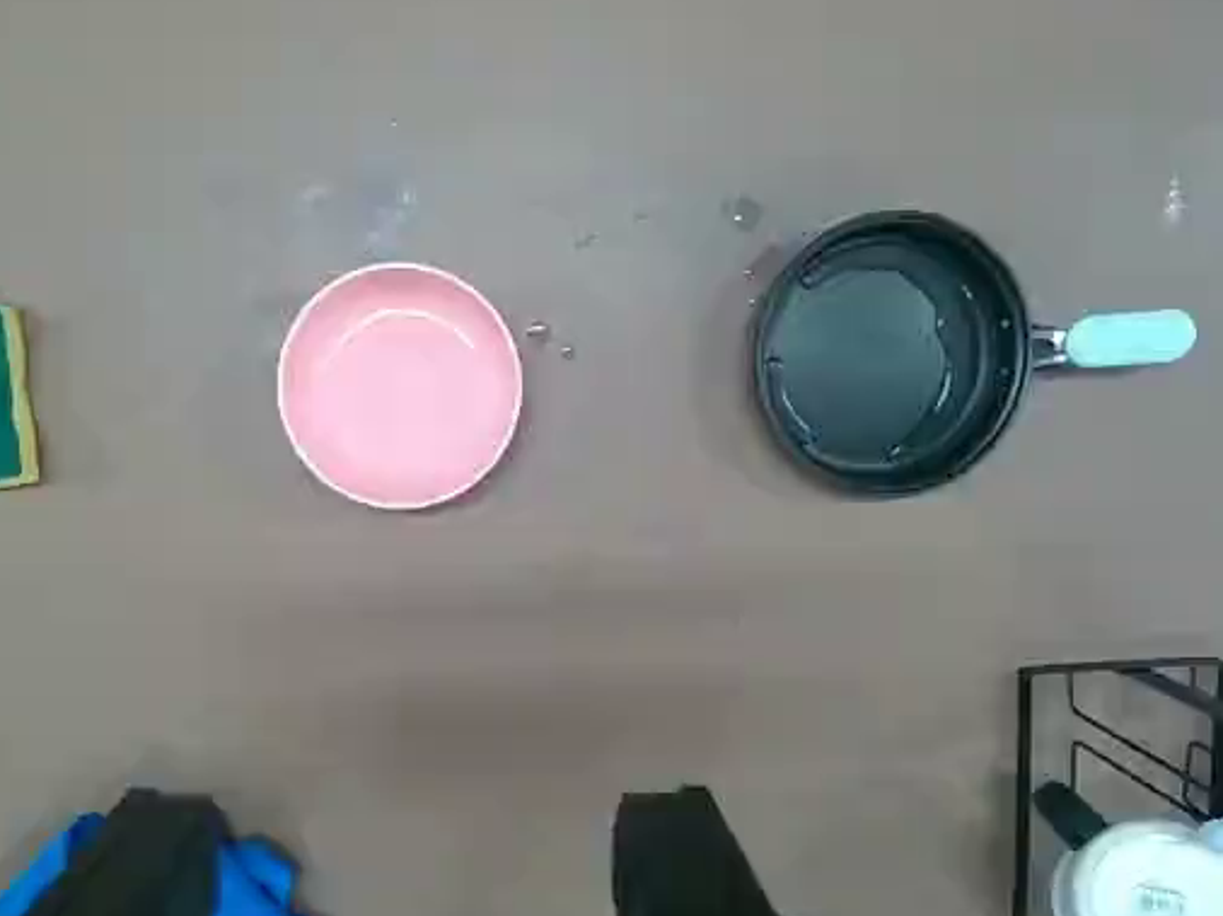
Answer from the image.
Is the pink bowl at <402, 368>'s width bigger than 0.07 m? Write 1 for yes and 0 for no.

1

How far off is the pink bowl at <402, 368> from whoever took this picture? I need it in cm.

55.2 cm

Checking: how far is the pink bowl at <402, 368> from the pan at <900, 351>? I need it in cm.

30.2 cm

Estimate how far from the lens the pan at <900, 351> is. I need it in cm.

56.6 cm

